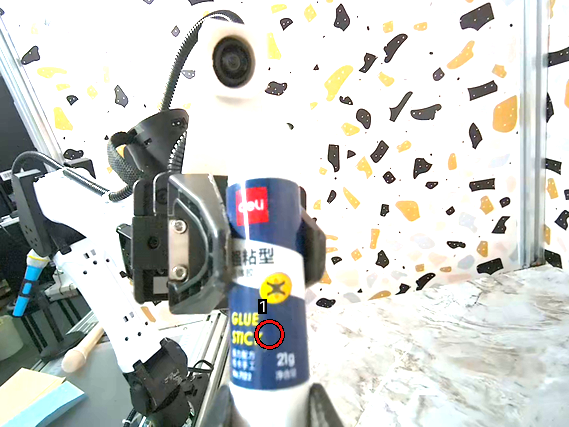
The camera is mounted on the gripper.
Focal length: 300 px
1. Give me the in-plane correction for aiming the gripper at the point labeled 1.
Move 0 inches to the right and 1 inch up to align with the point labeled 1.
